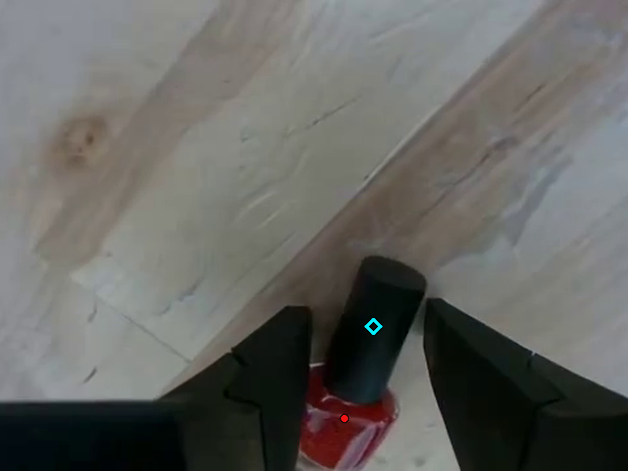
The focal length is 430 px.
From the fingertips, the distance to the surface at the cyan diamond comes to 0.01 meters.
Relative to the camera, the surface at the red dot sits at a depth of 0.10 meters.
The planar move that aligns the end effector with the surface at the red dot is 0.01 meters left and 0.02 meters down.
